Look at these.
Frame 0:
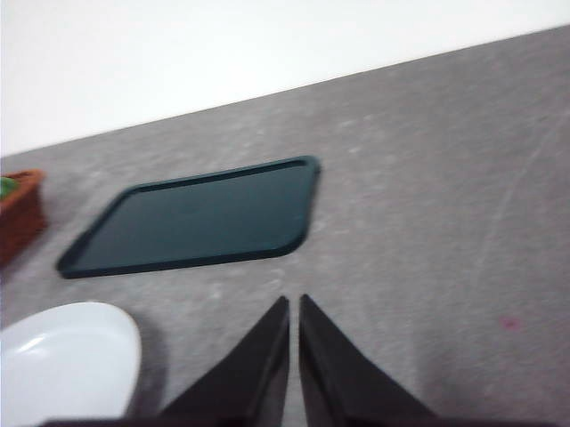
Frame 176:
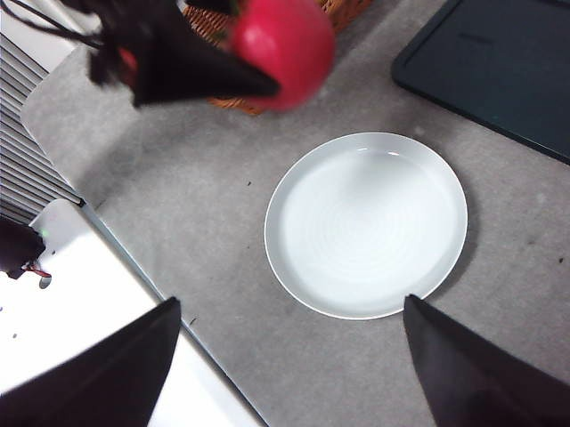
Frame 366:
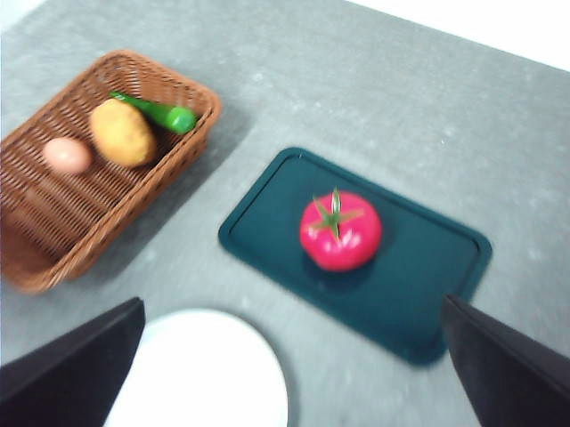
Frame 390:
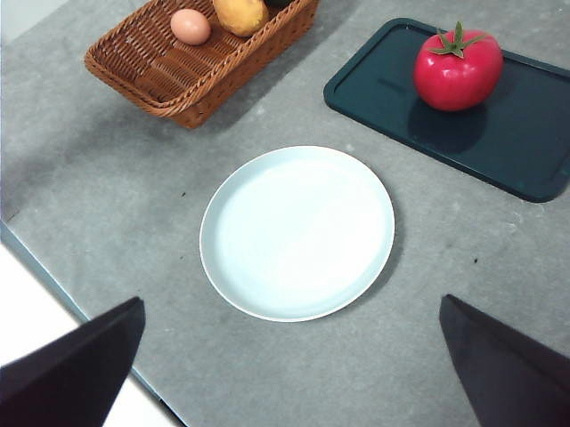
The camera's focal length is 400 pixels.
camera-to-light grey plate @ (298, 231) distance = 39.0 centimeters
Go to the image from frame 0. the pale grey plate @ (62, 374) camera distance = 29.0 centimeters
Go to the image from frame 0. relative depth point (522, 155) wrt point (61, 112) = -42.6 centimeters
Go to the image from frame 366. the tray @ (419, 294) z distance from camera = 41.0 centimeters
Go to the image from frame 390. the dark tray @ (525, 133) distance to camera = 39.6 centimeters
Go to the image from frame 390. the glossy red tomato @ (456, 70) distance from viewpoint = 37.5 centimeters
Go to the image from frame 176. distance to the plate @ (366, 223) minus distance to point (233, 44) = 14.5 centimeters
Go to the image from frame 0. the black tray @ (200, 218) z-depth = 41.8 centimeters
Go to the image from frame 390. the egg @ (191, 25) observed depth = 51.8 centimeters
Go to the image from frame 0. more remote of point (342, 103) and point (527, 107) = point (342, 103)
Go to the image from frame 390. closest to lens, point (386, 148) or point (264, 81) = point (386, 148)
